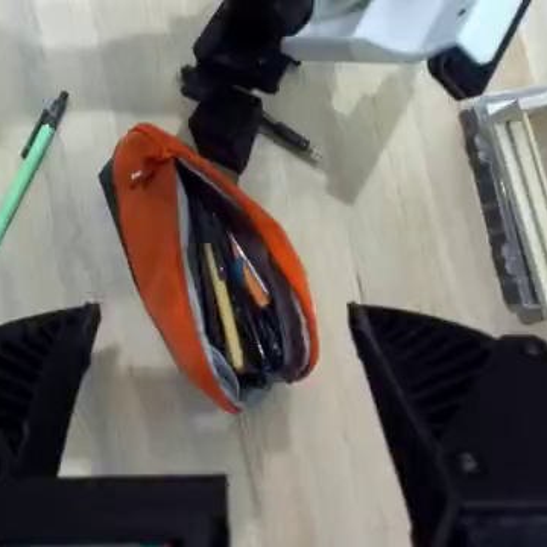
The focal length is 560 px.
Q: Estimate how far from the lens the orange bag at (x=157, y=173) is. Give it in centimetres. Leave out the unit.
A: 39.5
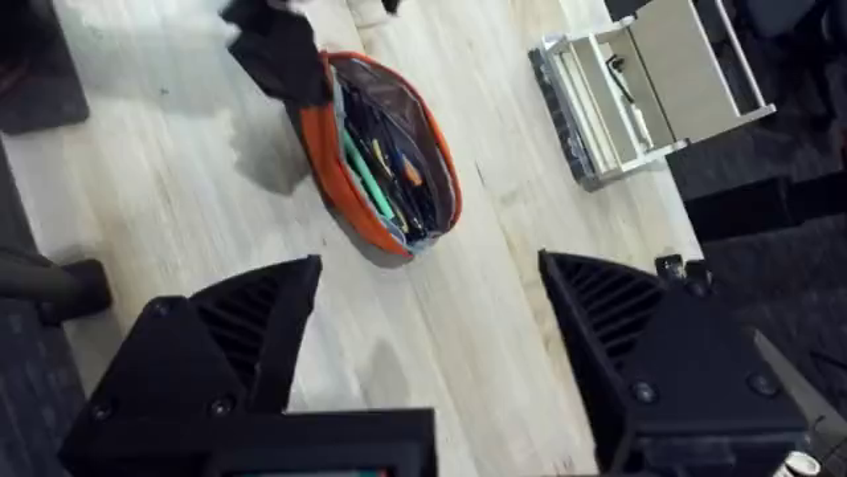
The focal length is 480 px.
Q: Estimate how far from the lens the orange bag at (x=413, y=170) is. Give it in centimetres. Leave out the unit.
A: 53.1
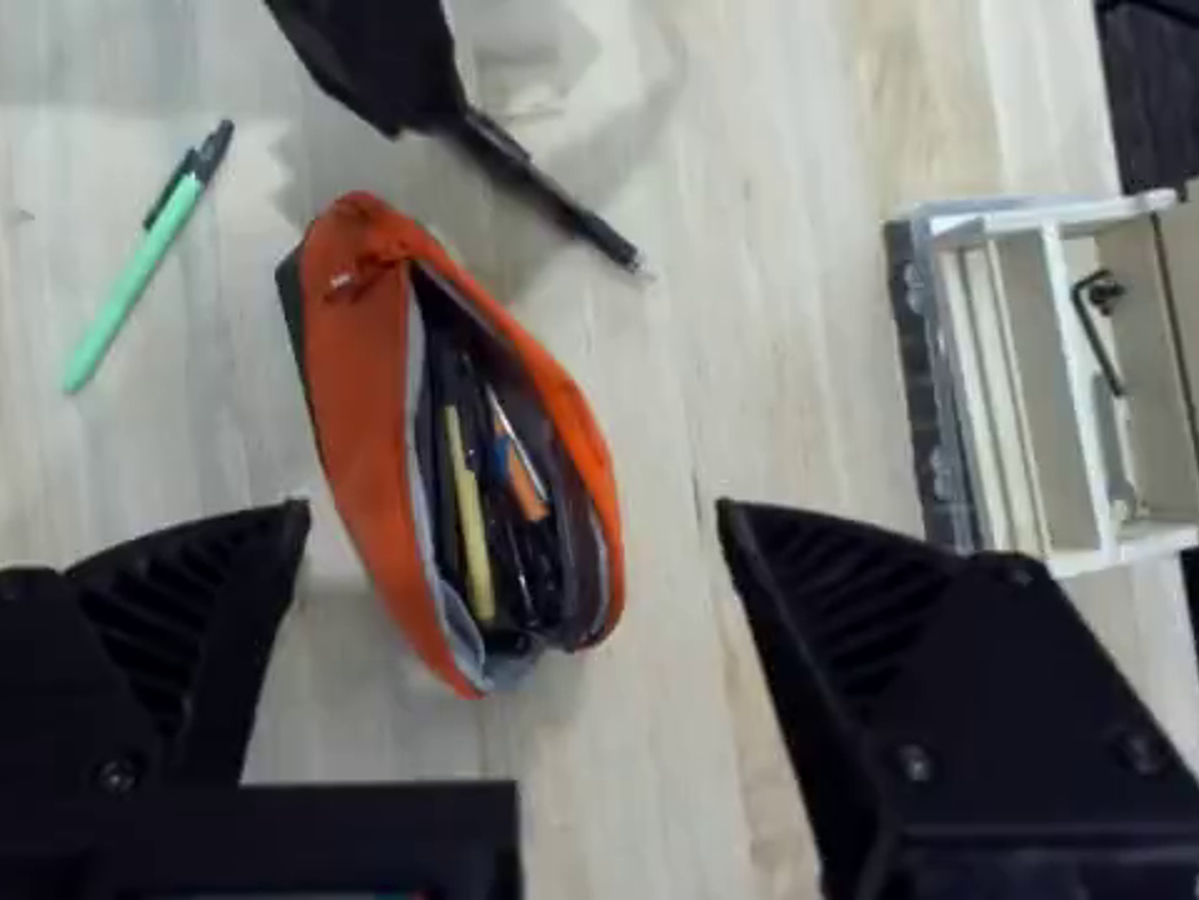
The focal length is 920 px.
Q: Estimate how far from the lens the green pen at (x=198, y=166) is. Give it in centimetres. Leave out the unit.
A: 43.4
